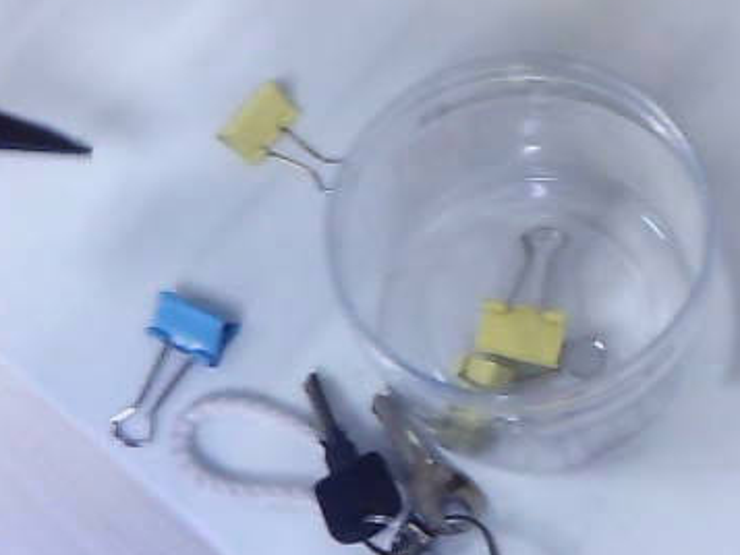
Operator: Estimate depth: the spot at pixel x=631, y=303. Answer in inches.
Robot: 11.2 inches.
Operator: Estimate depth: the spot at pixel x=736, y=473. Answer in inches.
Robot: 10.1 inches.
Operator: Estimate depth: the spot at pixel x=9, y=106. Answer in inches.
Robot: 14.5 inches.
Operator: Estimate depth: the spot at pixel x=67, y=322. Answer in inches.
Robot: 12.8 inches.
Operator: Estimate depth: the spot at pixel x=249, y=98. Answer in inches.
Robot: 13.7 inches.
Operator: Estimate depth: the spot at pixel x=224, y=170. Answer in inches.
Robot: 13.3 inches.
